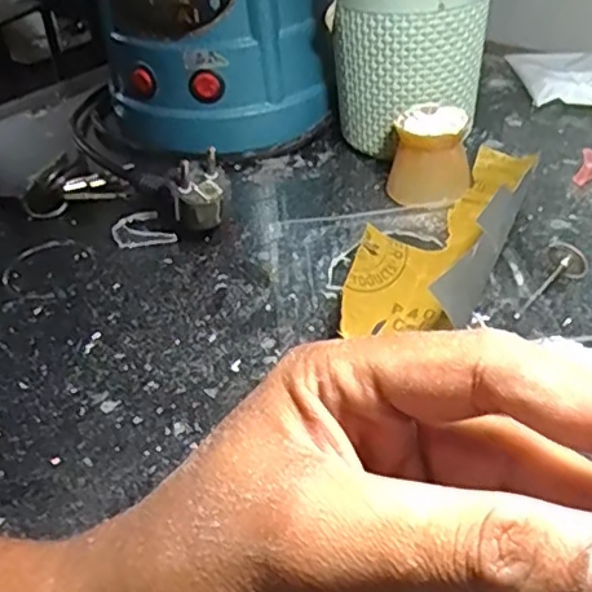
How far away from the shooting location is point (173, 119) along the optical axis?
1.592 ft

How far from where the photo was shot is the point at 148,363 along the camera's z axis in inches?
13.58

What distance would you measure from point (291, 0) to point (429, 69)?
9.9 centimetres

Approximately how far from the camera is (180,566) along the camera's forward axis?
14.7 cm

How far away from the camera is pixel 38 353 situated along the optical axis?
358mm

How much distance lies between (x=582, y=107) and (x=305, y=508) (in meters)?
0.461

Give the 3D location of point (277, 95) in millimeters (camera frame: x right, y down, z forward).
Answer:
(-12, -131, 483)

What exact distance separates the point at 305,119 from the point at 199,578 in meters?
0.397

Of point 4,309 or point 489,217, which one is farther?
point 4,309

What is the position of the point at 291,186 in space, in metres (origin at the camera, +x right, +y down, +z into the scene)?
(-0.003, -0.070, 0.471)

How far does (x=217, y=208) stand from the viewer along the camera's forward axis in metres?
0.409

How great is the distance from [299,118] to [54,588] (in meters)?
0.384

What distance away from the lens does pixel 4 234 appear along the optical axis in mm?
440

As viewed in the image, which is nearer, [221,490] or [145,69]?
[221,490]

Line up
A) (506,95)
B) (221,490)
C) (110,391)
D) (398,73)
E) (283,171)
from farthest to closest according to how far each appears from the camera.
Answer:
(506,95)
(283,171)
(398,73)
(110,391)
(221,490)

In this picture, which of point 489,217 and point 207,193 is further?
point 207,193

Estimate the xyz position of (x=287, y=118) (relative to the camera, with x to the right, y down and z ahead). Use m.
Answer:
(-0.006, -0.119, 0.493)

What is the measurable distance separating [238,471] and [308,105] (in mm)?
378

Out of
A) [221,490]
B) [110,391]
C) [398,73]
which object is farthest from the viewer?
[398,73]

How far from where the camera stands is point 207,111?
47.3cm

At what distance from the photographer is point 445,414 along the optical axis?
0.154 m

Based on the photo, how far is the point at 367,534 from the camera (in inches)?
5.25

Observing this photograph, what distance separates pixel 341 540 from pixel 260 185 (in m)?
0.366
